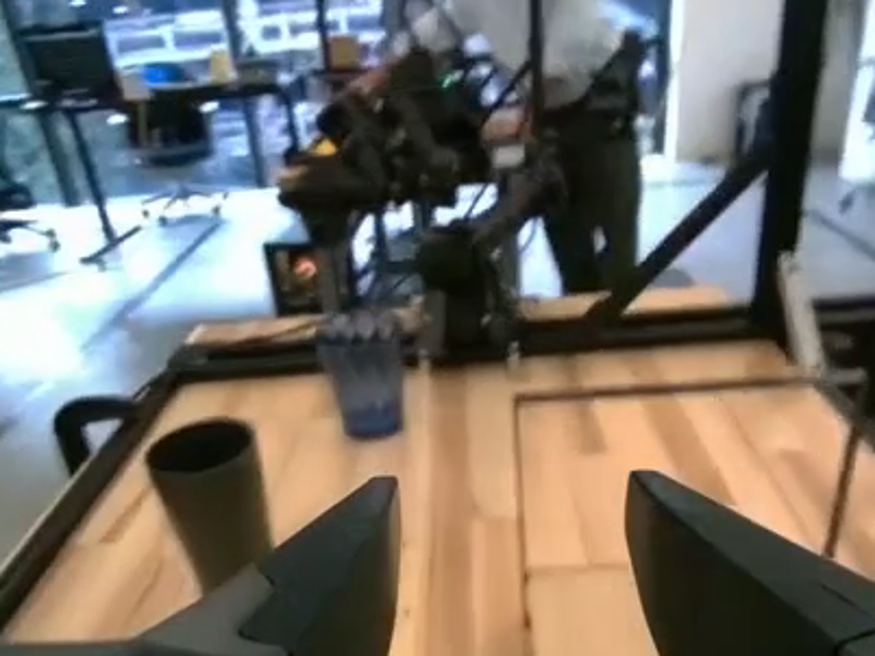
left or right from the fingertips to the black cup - left
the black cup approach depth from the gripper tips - 32.2 cm
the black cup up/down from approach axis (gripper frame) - down 21.0 cm
